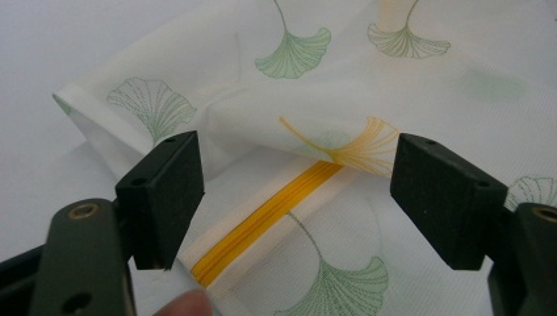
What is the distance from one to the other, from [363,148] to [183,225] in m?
0.111

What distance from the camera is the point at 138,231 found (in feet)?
0.236

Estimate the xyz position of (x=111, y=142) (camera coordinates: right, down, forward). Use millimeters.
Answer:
(-92, -8, 156)

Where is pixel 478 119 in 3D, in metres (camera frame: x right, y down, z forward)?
(0.129, -0.025, 0.182)

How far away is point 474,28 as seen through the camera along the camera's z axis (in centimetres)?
22.5

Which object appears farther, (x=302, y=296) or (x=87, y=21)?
(x=87, y=21)

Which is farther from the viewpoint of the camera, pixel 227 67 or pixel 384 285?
pixel 227 67

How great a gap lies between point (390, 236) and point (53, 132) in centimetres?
20.6

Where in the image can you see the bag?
(342,86)

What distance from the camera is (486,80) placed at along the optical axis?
199mm

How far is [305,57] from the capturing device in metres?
0.197

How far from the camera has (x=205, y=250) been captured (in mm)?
141

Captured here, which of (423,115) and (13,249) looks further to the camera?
(423,115)

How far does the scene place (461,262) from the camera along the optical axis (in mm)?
74

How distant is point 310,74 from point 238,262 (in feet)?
0.423

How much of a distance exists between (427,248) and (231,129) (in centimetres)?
11.8

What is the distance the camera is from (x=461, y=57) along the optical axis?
21.0cm

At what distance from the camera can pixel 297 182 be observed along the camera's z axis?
16.0 centimetres
